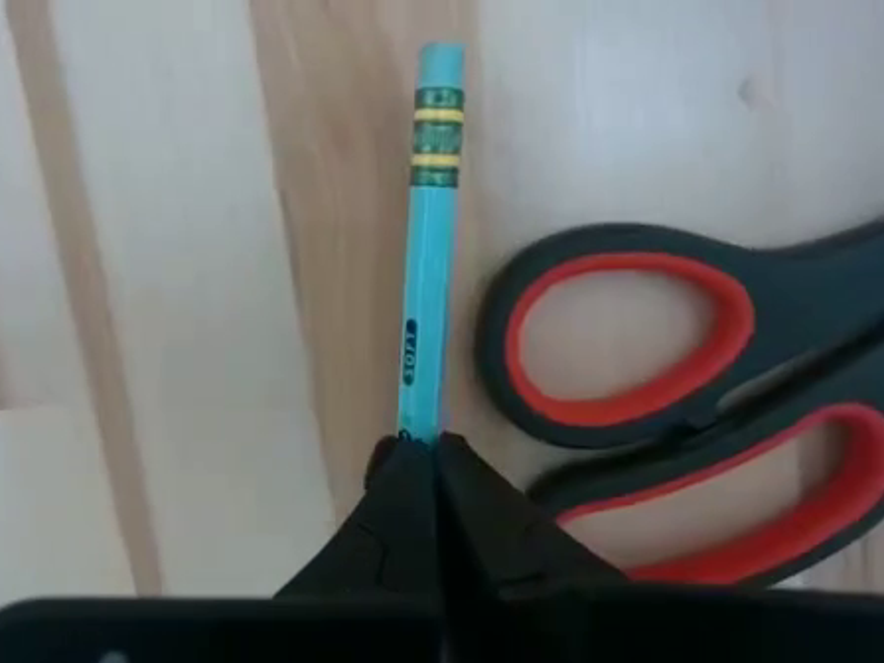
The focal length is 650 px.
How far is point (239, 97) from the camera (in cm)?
11.4
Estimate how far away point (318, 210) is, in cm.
11.7
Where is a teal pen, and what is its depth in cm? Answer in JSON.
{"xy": [423, 235], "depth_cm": 10.1}
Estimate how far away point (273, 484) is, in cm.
12.7
